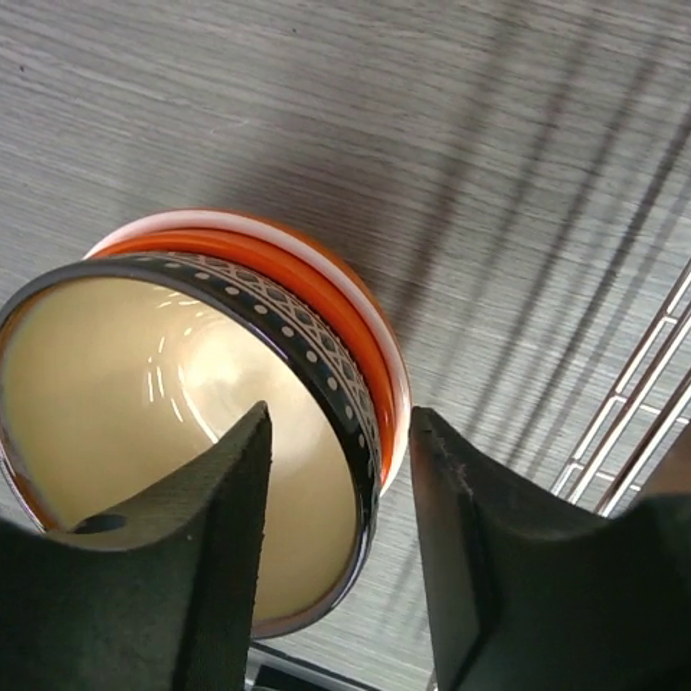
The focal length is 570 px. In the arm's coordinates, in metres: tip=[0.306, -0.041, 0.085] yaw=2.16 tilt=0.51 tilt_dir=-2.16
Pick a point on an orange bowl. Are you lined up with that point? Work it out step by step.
Orange bowl: at (360, 328)
Going straight down, the gripper lands at: (386, 322)
Gap right in the picture: about 0.002 m
Gap up in the picture: about 0.023 m
Picture right, in the arm's axes = (cos(yaw), sin(yaw)) = (cos(2.16), sin(2.16)) = (-0.556, 0.831)
Picture up, in the arm's axes = (-sin(yaw), cos(yaw)) = (-0.831, -0.556)
Move = gap right * picture right + gap up * picture up = 0.002 * (-0.556, 0.831) + 0.023 * (-0.831, -0.556) = (-0.020, -0.011) m
New position = tip + move = (0.306, -0.041) + (-0.020, -0.011) = (0.286, -0.052) m
Distance to move = sqrt((-0.020)^2 + (-0.011)^2) = 0.023 m
Lined up (within 0.02 m)? 0.023 >= 0.02, so no
